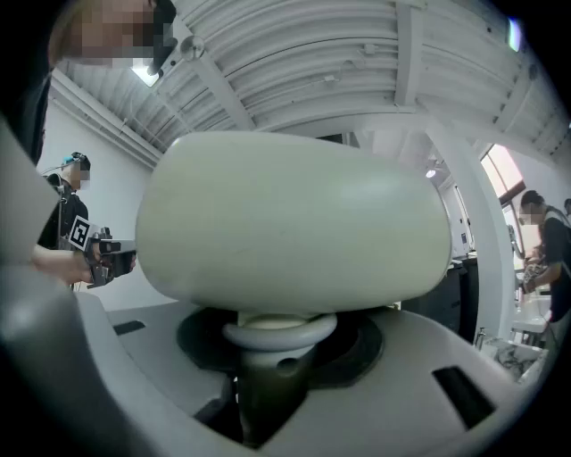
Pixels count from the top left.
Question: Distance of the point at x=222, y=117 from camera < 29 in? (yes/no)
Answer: no

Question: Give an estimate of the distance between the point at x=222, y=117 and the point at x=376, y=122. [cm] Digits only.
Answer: 169.7

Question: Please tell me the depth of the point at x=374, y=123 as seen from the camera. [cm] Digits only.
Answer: 100.8

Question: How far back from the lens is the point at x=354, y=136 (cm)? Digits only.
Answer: 115.6

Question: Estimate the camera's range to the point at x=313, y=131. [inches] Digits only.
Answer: 48.4

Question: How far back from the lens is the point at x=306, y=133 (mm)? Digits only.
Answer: 1263

